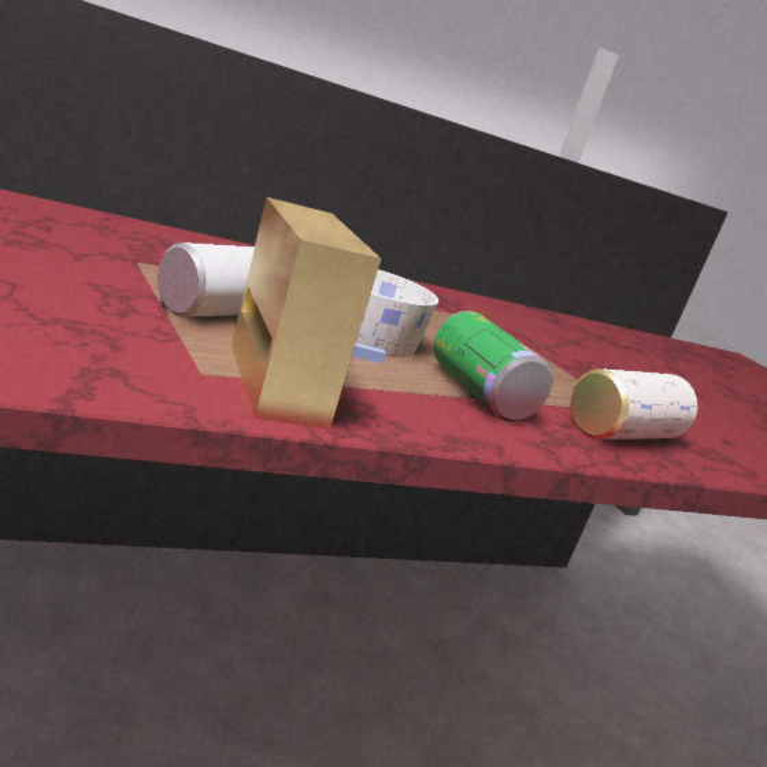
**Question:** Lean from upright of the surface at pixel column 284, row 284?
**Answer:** About 1°

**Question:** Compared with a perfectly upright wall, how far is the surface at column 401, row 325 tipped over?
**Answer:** About 6°

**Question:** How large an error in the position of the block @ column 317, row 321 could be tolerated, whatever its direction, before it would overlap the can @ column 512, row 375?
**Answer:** About 150 mm

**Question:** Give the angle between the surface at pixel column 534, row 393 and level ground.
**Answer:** About 90°

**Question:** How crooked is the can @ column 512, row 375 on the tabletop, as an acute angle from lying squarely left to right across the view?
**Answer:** About 66°

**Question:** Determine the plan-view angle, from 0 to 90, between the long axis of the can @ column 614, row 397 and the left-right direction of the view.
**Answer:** About 33°

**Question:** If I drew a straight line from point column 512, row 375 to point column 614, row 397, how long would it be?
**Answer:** About 103 mm

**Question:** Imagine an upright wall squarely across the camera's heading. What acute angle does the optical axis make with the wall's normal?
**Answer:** About 19°

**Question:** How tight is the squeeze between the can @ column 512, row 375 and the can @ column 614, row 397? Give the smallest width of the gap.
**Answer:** About 41 mm

